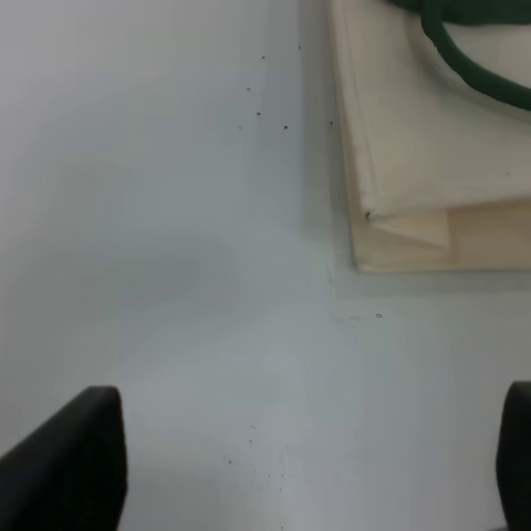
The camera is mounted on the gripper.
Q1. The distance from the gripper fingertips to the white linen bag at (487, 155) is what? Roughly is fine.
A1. 27 centimeters

